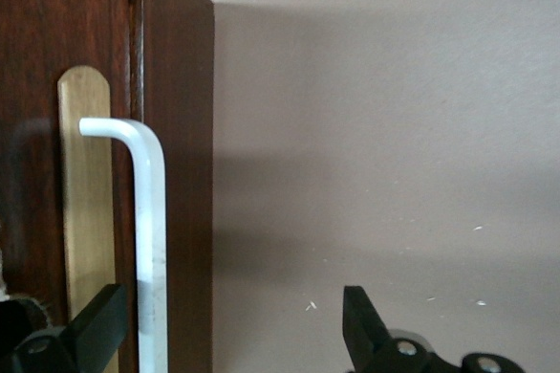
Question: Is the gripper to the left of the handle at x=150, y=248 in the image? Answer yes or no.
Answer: no

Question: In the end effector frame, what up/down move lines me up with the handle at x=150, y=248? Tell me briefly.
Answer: 0.030 meters up in the wrist view.

